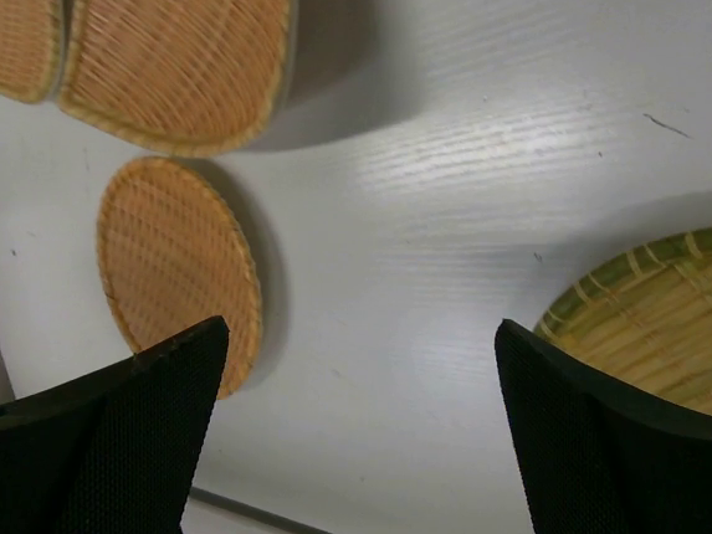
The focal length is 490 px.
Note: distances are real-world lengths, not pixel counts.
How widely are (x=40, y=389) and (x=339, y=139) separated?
53.1 centimetres

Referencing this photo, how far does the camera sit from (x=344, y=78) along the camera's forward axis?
25.3 centimetres

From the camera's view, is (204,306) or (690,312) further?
(204,306)

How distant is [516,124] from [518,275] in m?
0.068

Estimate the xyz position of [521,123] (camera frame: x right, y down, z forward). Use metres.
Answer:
(0.072, -0.063, 0.209)

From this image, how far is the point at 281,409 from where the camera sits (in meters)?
0.344

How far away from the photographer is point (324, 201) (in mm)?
279

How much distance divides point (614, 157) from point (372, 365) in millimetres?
170

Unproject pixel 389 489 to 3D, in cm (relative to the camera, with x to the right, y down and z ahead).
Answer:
(2.1, 14.0, 30.3)

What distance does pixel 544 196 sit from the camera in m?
0.210

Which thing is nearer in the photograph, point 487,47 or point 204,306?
point 487,47

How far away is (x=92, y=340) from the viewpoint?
1.575 feet

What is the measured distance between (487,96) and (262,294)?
7.48 inches

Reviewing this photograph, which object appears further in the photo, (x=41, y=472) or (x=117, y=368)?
(x=117, y=368)

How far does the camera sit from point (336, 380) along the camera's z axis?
30.7 centimetres

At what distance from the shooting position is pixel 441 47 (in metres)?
0.221

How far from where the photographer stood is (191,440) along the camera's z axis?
125 millimetres
